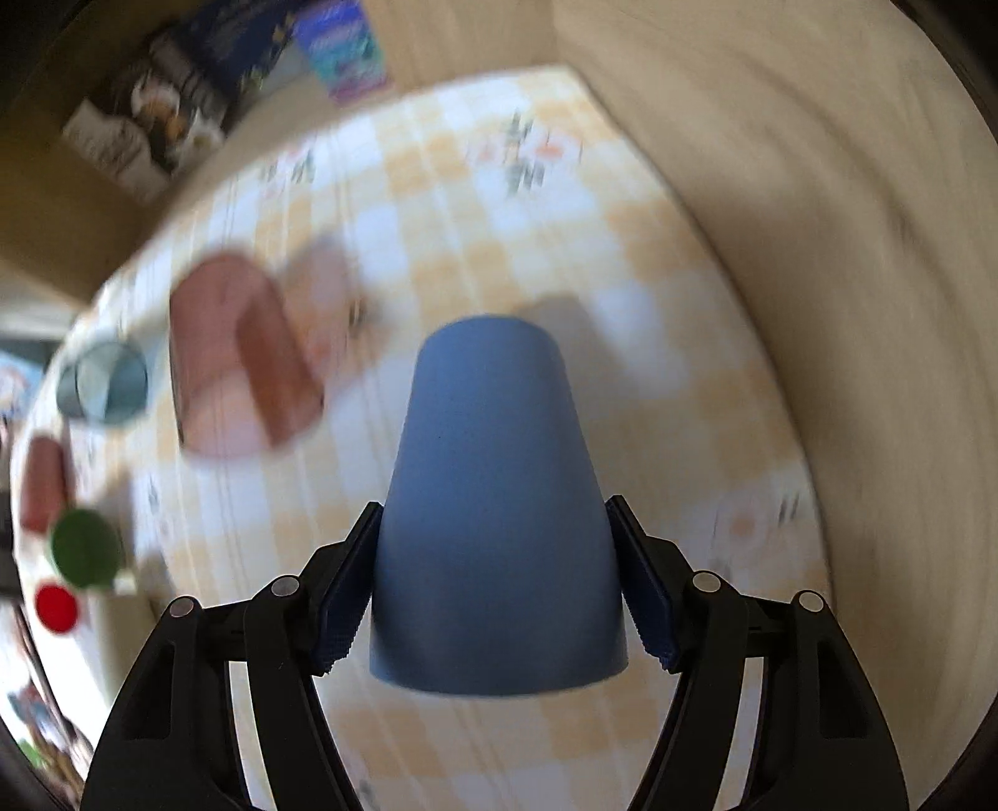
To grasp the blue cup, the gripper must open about 0.057 m.
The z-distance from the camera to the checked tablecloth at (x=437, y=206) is 0.189 m.
